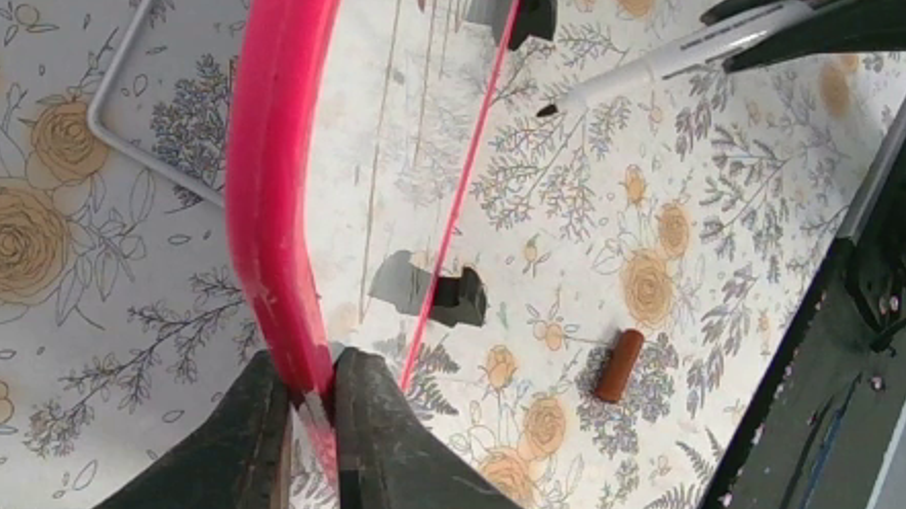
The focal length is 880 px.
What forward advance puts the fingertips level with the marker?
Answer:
0.135 metres
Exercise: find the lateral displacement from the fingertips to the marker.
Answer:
0.119 metres to the right
